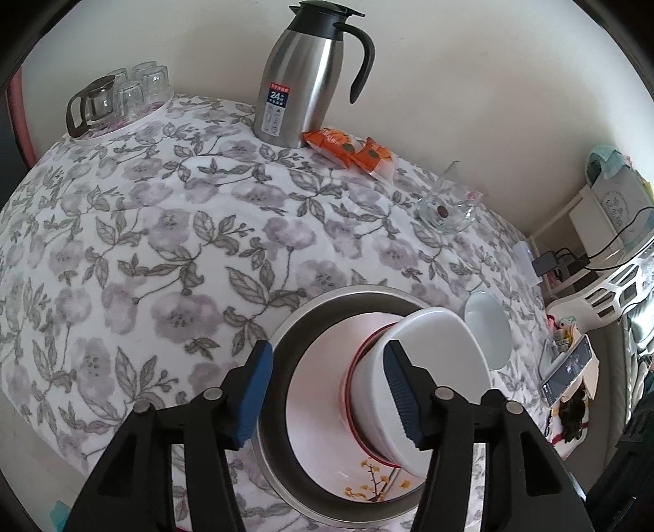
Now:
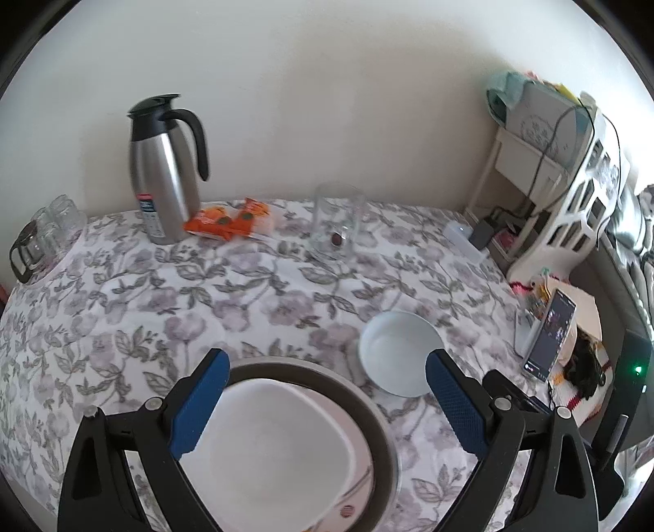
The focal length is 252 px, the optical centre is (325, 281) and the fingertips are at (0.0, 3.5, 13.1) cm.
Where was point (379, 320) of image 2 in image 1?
[478, 296]
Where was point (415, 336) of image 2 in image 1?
[495, 322]
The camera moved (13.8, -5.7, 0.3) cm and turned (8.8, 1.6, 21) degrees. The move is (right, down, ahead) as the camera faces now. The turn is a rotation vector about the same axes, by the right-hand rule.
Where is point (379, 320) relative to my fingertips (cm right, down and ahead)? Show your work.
In image 1: (478, 296)
Lens distortion: too large to triangulate
Depth ≈ 30.9 cm
Right of the camera = (x - centre x) × depth / focal length = (379 - 325) × 30.9 / 252 = 6.6 cm
Down from the camera = (y - centre y) × depth / focal length = (320 - 281) × 30.9 / 252 = 4.8 cm
From the fingertips = (right, down, depth) - fingertips = (6.6, 4.8, 30.9) - (0.0, 3.5, 13.1) = (6.6, 1.3, 17.8) cm
Between the fingers? no
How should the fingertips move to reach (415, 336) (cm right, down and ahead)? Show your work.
In image 1: (495, 322)
Lens distortion: too large to triangulate
Depth ≈ 31.2 cm
Right of the camera ≈ 11.9 cm
Down from the camera ≈ 7.3 cm
From the fingertips = (right, down, depth) - fingertips = (11.9, 7.3, 31.2) - (0.0, 3.5, 13.1) = (11.9, 3.8, 18.1) cm
Between the fingers? no
